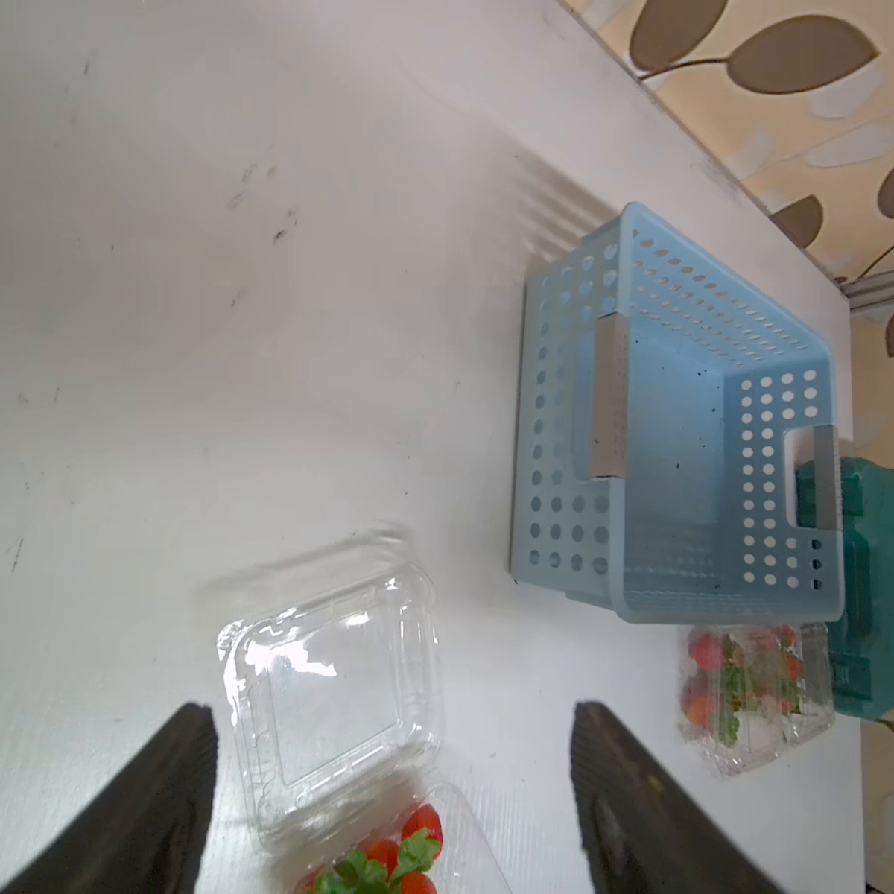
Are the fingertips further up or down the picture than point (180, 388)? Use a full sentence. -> The fingertips are further down in the picture.
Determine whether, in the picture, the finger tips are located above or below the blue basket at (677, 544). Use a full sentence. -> The finger tips appear below the blue basket at (677, 544) in the picture.
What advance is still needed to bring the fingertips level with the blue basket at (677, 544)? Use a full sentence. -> The approach-axis offset between the TCP and the blue basket at (677, 544) is 26.5 cm.
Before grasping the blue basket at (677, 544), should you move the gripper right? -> Yes
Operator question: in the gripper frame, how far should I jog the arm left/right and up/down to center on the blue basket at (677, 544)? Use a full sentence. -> The in-plane displacement from the gripper axis to the blue basket at (677, 544) amounts to 22.9 cm right and 16.3 cm down.
